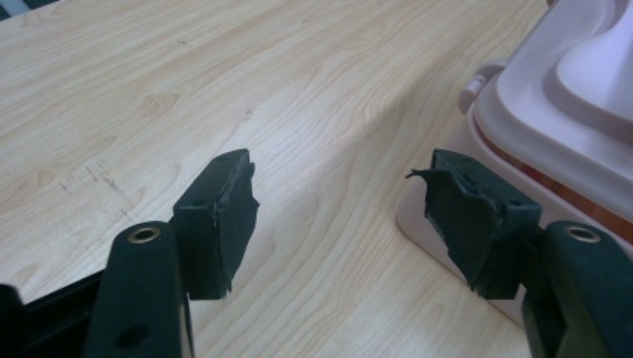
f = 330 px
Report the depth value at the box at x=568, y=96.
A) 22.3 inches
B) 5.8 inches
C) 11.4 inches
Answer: B) 5.8 inches
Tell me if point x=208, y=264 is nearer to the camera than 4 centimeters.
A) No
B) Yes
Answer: A) No
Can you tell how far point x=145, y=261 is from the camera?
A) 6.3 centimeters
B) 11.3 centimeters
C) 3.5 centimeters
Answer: A) 6.3 centimeters
